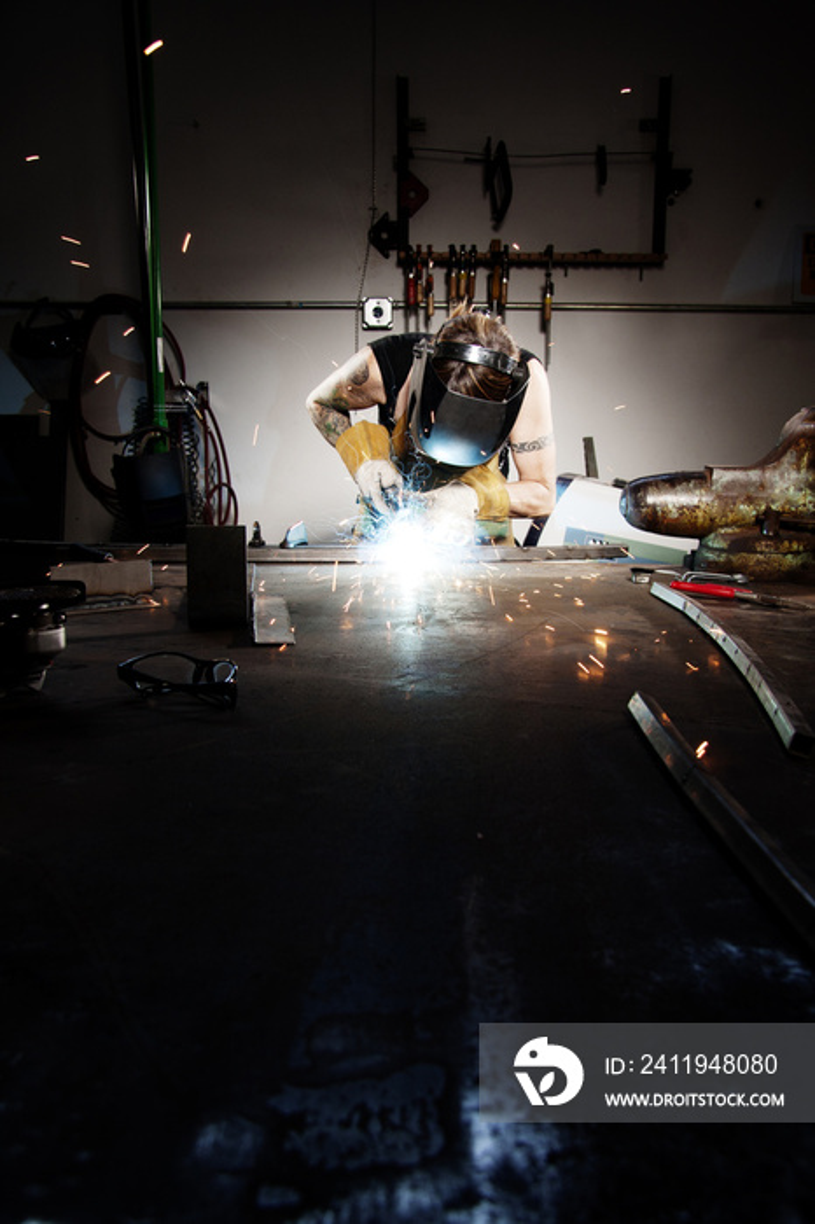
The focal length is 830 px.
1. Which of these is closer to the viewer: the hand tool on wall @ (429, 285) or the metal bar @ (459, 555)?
The metal bar is the nearer one.
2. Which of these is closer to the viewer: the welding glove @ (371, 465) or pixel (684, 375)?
The welding glove @ (371, 465) is the nearer one.
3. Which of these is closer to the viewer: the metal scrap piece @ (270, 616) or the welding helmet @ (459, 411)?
The metal scrap piece is the nearer one.
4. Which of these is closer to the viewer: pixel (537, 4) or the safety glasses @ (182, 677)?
The safety glasses @ (182, 677) is the nearer one.
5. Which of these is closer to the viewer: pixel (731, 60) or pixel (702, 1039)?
Pixel (702, 1039) is the nearer one.
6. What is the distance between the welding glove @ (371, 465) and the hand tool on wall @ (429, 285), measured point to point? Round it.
It comes to 1.1m.
